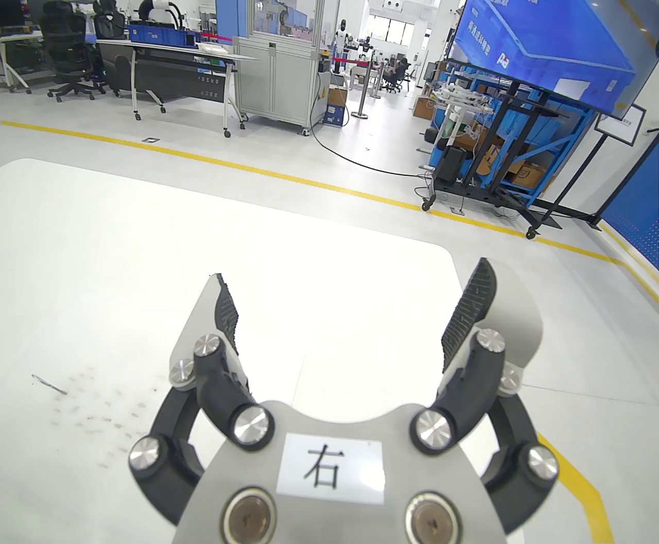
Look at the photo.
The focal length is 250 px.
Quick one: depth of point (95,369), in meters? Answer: 0.24
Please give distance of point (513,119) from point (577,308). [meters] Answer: 1.56
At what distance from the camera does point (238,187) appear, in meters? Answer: 1.88
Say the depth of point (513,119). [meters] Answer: 1.96
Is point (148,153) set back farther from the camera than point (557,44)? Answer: yes
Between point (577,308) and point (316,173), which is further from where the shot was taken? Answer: point (316,173)
